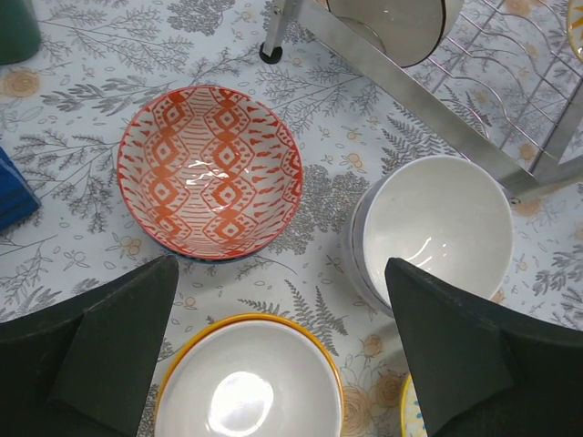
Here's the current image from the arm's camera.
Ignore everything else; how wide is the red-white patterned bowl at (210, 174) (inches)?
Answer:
roughly 4.6 in
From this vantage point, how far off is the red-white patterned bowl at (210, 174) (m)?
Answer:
roughly 0.274 m
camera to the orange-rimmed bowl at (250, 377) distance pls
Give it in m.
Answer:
roughly 0.262 m
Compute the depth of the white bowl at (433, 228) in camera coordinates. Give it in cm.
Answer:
roughly 29.8 cm
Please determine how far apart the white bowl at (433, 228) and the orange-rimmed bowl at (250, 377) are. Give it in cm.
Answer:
roughly 18.8 cm
